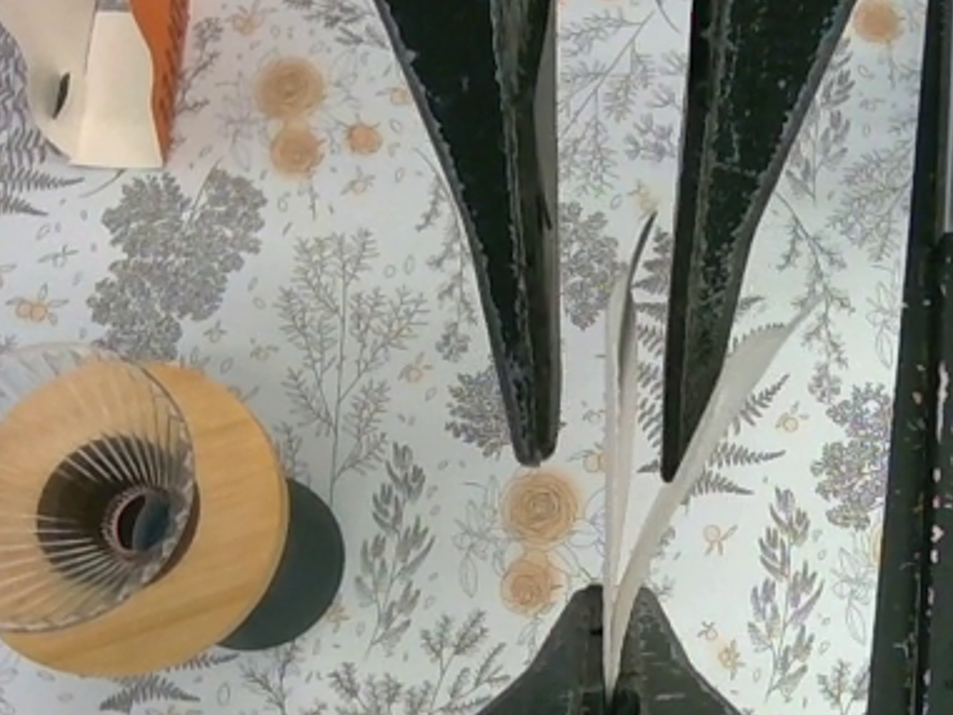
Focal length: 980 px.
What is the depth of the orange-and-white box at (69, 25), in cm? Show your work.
Real size ≈ 9.3 cm
Edge pixels: (3, 25), (186, 25)
Size in pixels = 186 − 3 = 183 px
Depth = focal length × real size / size in pixels = 980 × 9.3 / 183 = 49.8 cm
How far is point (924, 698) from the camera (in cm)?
49.4
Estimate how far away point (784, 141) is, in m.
0.110
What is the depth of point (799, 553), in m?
0.509
